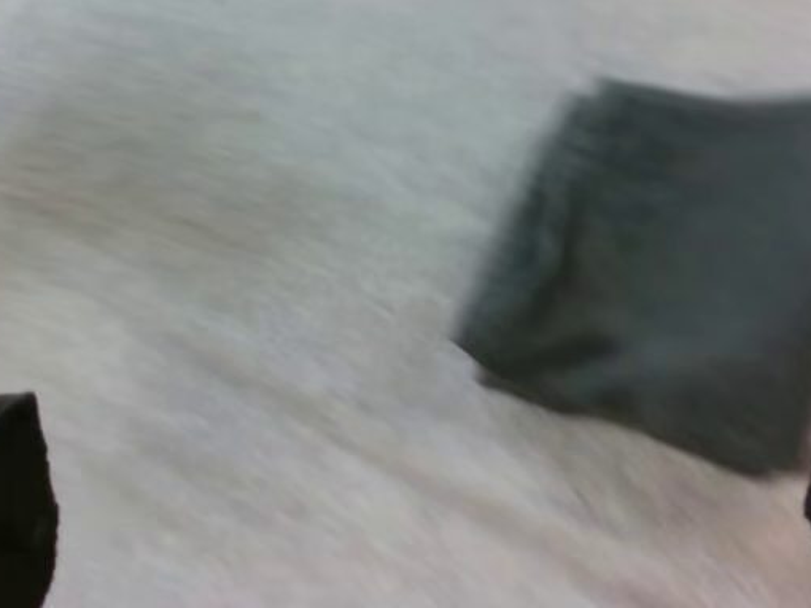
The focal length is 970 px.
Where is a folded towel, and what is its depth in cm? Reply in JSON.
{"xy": [687, 312], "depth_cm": 40.1}
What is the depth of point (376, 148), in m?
0.53
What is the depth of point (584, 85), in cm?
49.3
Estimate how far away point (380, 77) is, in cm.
55.1
